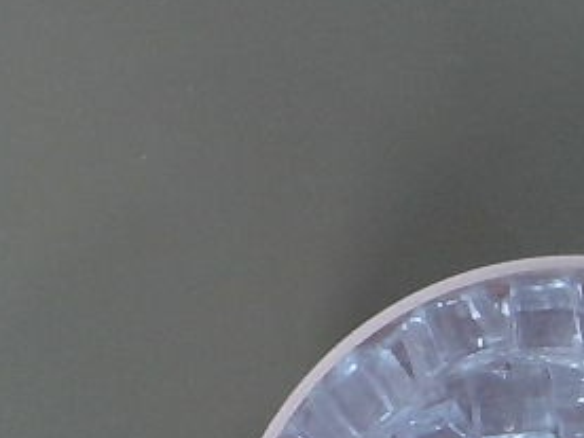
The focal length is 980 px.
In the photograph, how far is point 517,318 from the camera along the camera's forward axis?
29.6 cm

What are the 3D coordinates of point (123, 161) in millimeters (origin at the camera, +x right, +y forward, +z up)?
(-63, 363, 21)

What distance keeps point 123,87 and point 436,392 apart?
15.8cm

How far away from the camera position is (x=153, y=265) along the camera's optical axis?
363mm

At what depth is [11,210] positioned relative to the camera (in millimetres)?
358

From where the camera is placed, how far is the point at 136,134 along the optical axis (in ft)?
1.193

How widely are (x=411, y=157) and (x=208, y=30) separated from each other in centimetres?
9.0

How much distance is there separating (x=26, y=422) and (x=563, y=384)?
0.186 metres

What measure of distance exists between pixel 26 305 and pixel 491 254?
6.81 inches

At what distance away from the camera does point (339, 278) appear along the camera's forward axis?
36.9cm

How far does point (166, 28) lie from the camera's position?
366 mm

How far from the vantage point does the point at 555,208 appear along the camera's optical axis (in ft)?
1.239

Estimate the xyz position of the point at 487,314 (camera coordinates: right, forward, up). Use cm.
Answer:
(5.6, 29.4, -2.7)

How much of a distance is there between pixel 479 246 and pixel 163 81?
0.433 feet

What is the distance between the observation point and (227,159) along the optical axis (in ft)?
1.203

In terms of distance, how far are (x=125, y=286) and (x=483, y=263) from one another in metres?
0.132

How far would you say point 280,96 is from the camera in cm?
36.9

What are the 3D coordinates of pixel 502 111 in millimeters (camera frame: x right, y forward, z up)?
(78, 377, 41)

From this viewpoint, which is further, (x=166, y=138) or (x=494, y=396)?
(x=166, y=138)

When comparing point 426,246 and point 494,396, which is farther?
point 426,246

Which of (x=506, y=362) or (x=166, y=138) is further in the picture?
(x=166, y=138)
